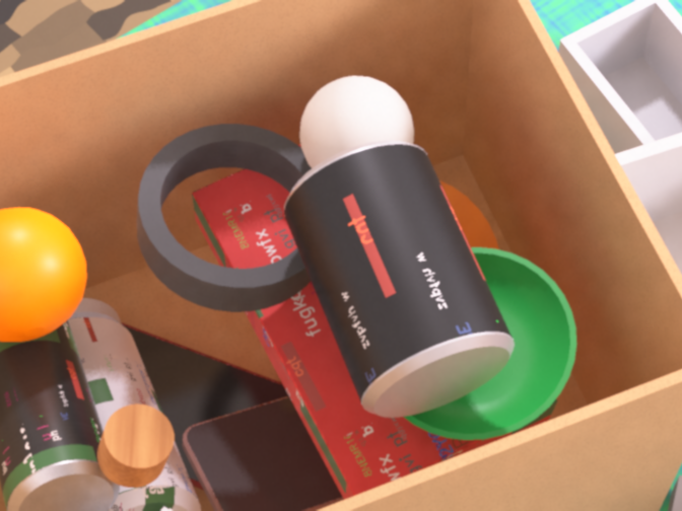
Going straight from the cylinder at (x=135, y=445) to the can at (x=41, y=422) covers 53 millimetres.
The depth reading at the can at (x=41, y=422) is 713 millimetres.
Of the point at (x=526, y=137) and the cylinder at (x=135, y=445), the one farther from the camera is the point at (x=526, y=137).
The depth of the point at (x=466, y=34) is 832 millimetres.
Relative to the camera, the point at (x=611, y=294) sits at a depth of 753 millimetres.
